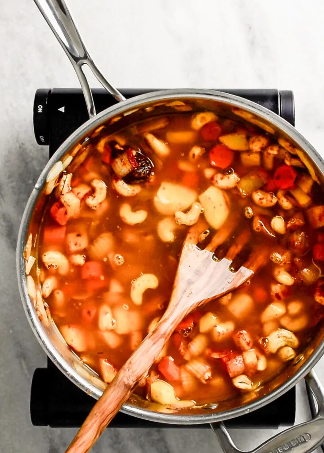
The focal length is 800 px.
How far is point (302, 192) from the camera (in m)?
0.581
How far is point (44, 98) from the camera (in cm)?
59.7
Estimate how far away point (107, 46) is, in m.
0.645
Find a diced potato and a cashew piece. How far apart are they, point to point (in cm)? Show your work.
Diced potato: pixel (214, 206), depth ~ 58.2 cm
Cashew piece: pixel (279, 340), depth ~ 58.6 cm
Gap in the image plane ~ 11.0 cm
Depth gap = 58.6 - 58.2 = 0.4 cm
Distance = sqrt(gap in the image plane**2 + depth gap**2) = sqrt(11.0**2 + 0.4**2) = 11.0 cm
